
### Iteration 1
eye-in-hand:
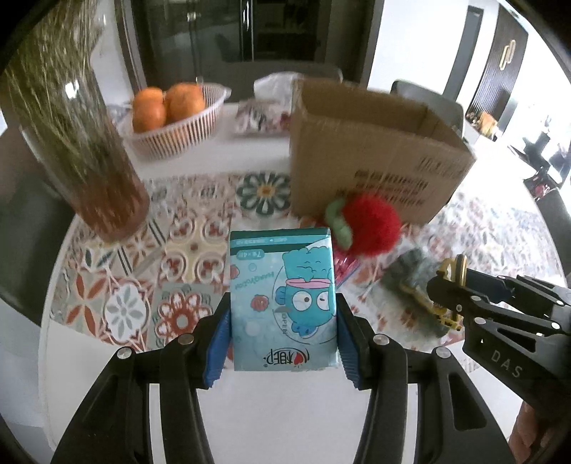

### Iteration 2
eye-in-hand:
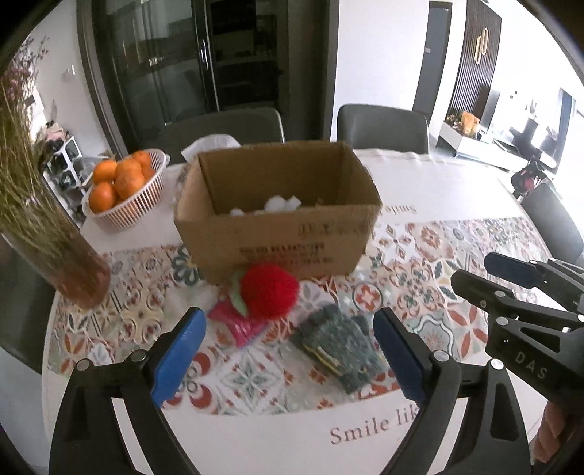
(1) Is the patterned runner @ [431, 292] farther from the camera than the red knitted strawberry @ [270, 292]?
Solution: Yep.
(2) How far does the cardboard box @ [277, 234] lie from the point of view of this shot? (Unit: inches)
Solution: 9.7 inches.
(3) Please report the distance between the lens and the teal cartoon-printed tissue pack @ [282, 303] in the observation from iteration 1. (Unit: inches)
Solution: 3.9 inches.
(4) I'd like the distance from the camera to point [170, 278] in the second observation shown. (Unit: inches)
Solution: 13.7 inches.
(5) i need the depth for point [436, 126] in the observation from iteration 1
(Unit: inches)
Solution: 9.8 inches.
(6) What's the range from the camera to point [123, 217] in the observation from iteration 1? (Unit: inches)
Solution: 10.4 inches.
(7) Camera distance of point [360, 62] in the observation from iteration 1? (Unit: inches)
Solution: 37.9 inches.
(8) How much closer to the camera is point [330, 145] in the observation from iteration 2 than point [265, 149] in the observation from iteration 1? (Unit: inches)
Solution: 2.9 inches.
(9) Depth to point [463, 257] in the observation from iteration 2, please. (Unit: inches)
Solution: 14.4 inches.
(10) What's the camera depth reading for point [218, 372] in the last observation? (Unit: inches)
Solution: 10.3 inches.
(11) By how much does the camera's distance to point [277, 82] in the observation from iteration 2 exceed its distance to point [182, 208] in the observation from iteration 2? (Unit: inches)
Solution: 39.0 inches.
